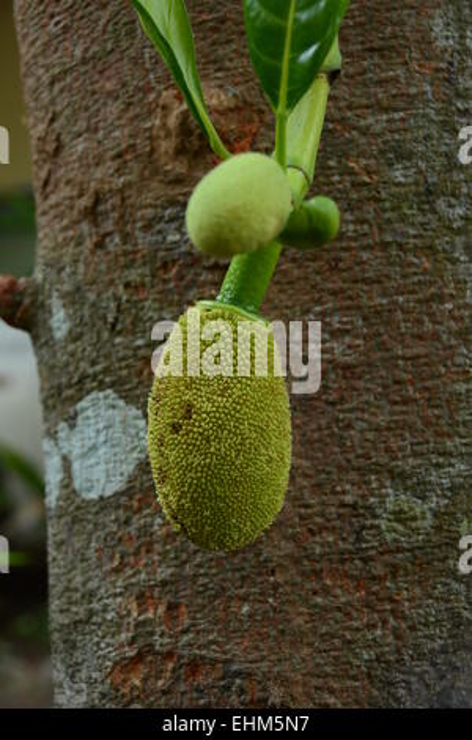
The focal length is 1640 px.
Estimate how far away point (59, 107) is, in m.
1.143
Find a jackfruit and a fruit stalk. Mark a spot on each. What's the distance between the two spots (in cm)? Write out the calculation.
Jackfruit: at (221, 427), depth ≈ 77.5 cm
Fruit stalk: at (299, 175), depth ≈ 79.8 cm
Difference in the image plane ≈ 12.7 cm
Depth difference = 79.8 - 77.5 = 2.3 cm
Straight-line distance = sqrt(difference in the image plane^2 + depth difference^2) = sqrt(12.7^2 + 2.3^2) = 12.9 cm
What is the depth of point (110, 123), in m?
1.103
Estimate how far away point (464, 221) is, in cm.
105.4
